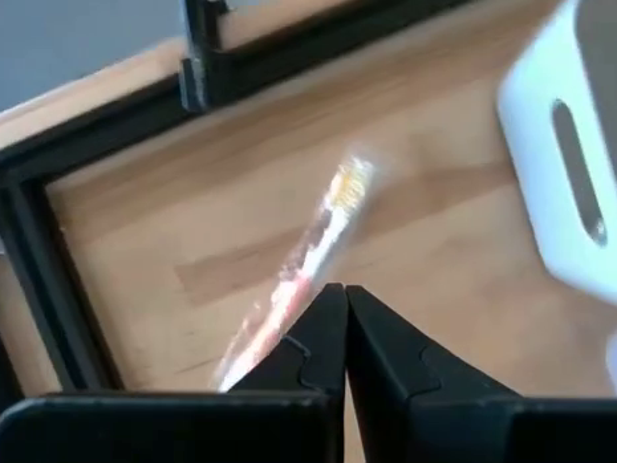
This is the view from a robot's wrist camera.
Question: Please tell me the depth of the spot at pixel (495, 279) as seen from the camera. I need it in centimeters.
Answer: 27.0 centimeters

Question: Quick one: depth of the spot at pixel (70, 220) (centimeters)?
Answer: 27.6 centimeters

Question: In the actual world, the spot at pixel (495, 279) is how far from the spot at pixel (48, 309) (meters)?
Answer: 0.278 meters

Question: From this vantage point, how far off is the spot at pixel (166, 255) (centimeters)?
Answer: 27.7 centimeters

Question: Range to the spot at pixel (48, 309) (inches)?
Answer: 10.2 inches

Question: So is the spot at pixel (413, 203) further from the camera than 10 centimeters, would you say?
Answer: yes

